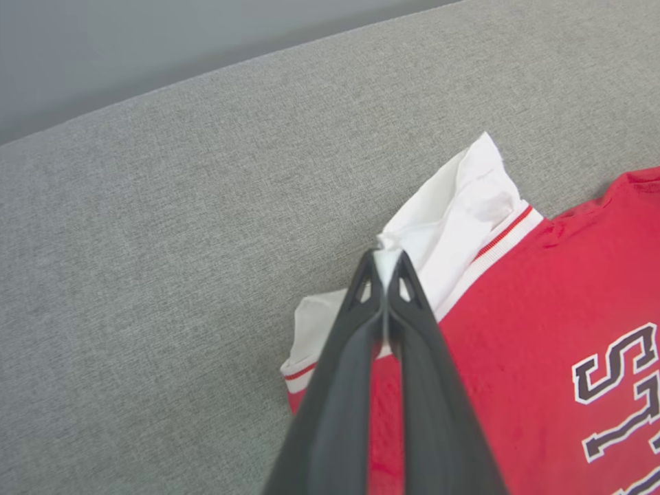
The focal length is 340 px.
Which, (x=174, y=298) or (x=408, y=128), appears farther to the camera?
(x=408, y=128)

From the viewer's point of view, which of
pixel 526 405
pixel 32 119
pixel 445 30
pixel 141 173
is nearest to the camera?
pixel 526 405

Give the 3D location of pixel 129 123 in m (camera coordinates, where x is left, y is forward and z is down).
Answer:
(0.127, 0.225, -0.079)

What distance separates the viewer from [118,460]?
166 mm

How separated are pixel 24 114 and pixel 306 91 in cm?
41.8

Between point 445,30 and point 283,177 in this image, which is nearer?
point 283,177

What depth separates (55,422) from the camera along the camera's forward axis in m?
0.17

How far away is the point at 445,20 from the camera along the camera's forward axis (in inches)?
10.41

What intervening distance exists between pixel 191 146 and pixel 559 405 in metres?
0.26

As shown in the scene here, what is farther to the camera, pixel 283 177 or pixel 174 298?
pixel 283 177

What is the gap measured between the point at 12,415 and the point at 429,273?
0.21m

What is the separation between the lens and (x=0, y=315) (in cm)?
18.4

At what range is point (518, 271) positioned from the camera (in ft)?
0.61

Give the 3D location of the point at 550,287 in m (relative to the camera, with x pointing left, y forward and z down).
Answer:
(-0.132, 0.187, 0.024)

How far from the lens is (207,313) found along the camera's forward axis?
0.18 m

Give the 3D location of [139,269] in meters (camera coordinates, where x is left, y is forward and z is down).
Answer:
(0.099, 0.190, 0.011)

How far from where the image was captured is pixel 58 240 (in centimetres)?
19.6

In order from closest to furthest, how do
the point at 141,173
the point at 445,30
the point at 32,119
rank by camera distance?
the point at 141,173, the point at 445,30, the point at 32,119

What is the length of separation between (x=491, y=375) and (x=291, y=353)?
10.8cm

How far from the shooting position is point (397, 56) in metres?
0.24

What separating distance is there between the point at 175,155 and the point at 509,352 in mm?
226

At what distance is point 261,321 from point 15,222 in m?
0.15

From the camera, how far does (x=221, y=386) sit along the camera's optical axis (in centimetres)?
17.4
